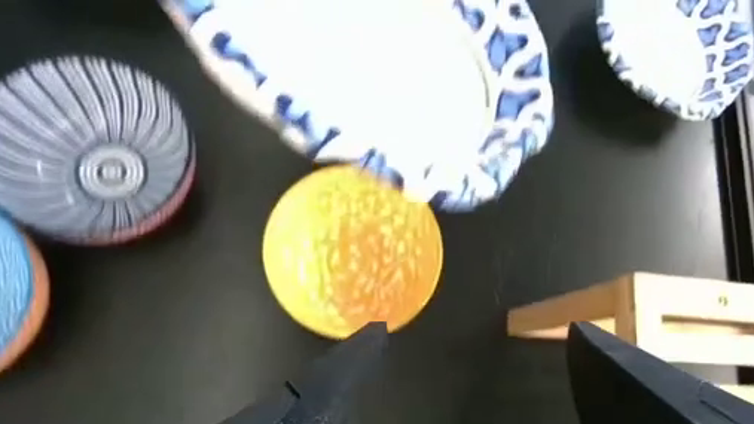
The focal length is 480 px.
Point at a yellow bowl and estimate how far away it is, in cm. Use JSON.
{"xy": [351, 253], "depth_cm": 37.4}
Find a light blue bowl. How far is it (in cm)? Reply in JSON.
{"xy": [675, 42], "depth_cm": 53.0}
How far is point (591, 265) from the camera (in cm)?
44.4
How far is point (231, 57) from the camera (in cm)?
15.2
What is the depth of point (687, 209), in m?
0.491
